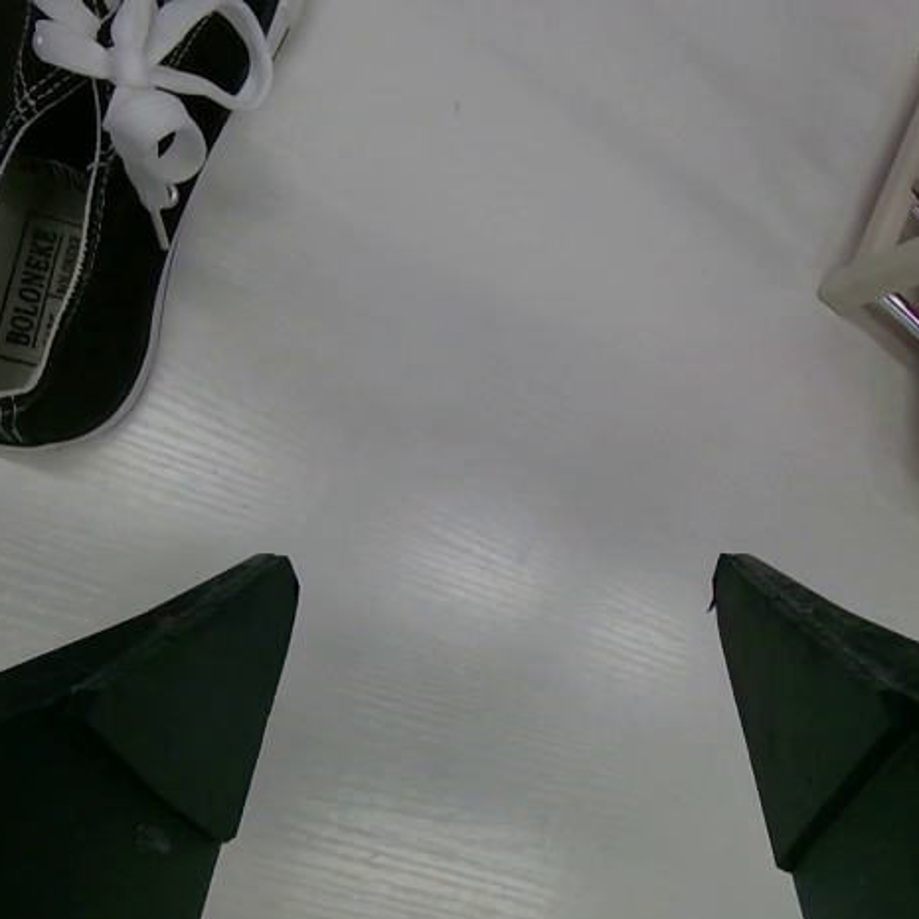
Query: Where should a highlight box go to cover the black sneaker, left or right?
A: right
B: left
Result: B: left
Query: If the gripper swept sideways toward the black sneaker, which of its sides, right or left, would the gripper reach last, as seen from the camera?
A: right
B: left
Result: B: left
